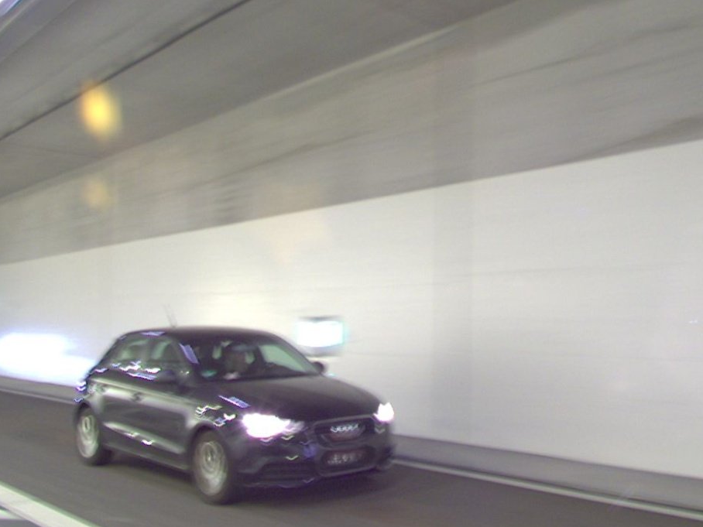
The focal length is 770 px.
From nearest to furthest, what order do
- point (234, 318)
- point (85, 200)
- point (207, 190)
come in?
point (234, 318) → point (207, 190) → point (85, 200)

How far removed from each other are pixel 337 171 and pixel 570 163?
12.5 feet

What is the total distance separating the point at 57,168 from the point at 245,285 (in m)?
6.56

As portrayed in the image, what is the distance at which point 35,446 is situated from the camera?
35.7 feet

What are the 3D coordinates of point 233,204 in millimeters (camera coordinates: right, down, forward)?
(-1922, -930, 12895)

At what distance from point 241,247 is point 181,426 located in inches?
239

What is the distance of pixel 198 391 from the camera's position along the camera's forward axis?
24.0ft

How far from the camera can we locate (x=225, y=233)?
13.0m

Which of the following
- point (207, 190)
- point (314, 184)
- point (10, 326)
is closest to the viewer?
point (314, 184)

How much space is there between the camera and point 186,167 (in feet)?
46.6

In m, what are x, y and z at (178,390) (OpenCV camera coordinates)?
(-1.64, 1.18, 7.40)

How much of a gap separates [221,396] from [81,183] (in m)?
12.0

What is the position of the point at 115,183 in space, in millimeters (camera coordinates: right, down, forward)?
(-4873, -1609, 16480)

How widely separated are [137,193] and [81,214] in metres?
2.84

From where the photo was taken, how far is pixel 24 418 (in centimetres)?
1427

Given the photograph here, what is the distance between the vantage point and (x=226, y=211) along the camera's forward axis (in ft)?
42.8

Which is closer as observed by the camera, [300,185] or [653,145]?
[653,145]

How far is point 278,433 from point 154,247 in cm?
888

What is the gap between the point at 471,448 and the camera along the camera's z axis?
8639 millimetres

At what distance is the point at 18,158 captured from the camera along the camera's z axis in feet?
52.2

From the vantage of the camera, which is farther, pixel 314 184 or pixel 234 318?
pixel 234 318

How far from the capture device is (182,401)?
6.95 meters

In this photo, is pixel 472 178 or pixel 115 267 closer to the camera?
pixel 472 178
